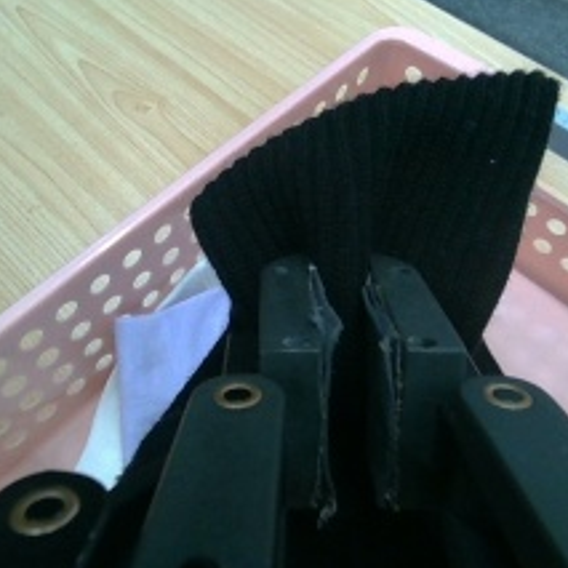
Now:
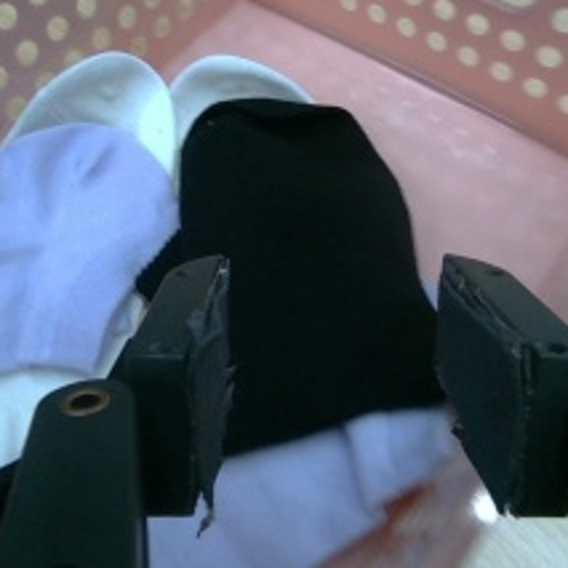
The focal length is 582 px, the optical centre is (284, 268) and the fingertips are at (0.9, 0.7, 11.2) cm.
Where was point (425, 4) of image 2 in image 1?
[540, 217]
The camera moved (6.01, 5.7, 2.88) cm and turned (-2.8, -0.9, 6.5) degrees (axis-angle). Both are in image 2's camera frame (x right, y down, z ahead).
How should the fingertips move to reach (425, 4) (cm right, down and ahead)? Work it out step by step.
Same point in image 1: (540, 217)
Lens distortion: small
Corrected for the turn = (540, 217) rotated by (2.8, 0.9, -6.5) degrees = (544, 158)
Shift in y = 158 - 4 = 154 px
Pixels from centre = 158 - 268 = -110 px
Depth = (focal length * move down - pixels from centre * move ahead) / shift = (582 * 5.7 - (-110) * 2.88) / 154 = (3317.4 - (-316.8)) / 154 = 3634.2 / 154 = 23.6 cm
Right of the camera = (x - centre x) * depth / focal length = (425 - 284) * 23.6 / 582 = 5.7 cm
Down from the camera = (y - centre y) * depth / focal length = (4 - 268) * 23.6 / 582 = -10.7 cm
Offset = (right, down, depth) - fingertips = (5.7, -10.7, 23.6) - (0.9, 0.7, 11.2) = (4.8, -11.4, 12.4) cm
Would closing now pinch that exact spot? no
